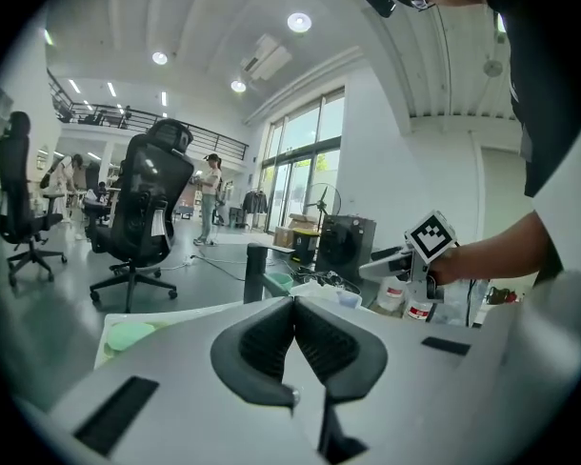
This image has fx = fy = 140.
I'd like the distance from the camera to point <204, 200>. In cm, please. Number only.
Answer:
226.6
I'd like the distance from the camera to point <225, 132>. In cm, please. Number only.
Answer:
517.0
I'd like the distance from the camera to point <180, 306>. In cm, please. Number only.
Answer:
84.4
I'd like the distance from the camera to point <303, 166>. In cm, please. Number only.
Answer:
392.6
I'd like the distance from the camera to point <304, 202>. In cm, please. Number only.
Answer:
383.2
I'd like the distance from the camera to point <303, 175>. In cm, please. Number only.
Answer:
391.4
